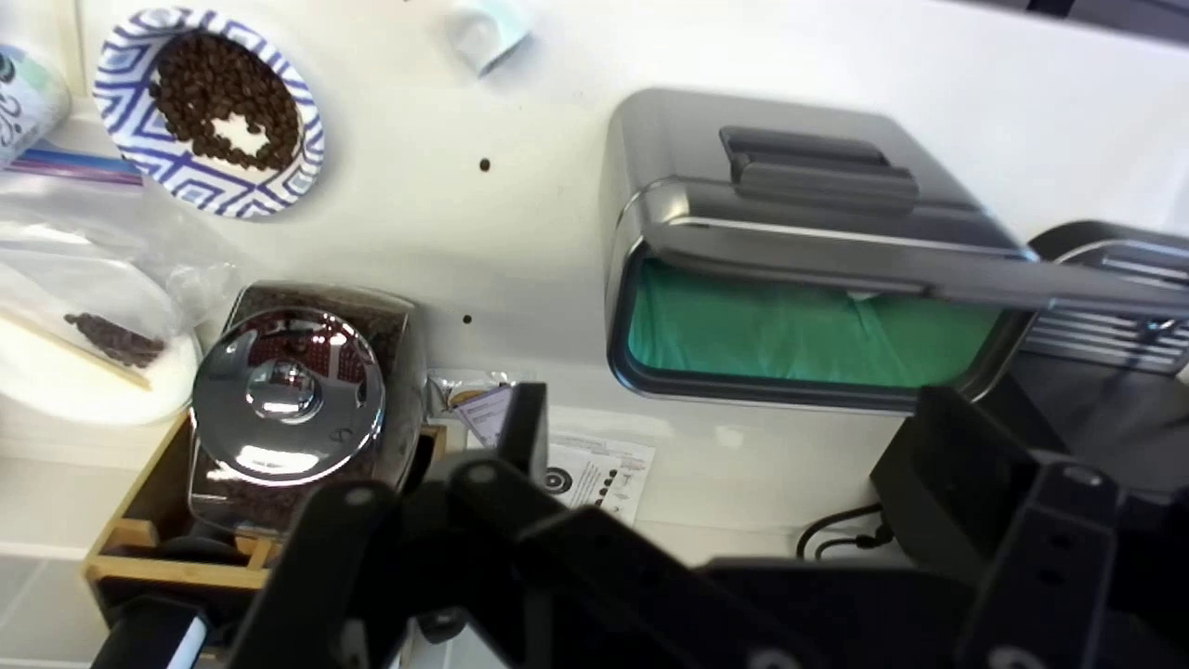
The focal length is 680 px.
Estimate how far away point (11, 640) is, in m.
0.643
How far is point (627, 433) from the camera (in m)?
0.732
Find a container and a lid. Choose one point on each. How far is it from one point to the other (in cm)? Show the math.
Container: at (828, 303), depth ≈ 50.2 cm
Lid: at (286, 410), depth ≈ 47.9 cm
Difference in the image plane ≈ 39.5 cm
Depth difference = 50.2 - 47.9 = 2.3 cm
Total distance = √(difference in the image plane² + depth difference²) = √(39.5² + 2.3²) = 39.6 cm
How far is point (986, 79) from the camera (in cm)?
51.7
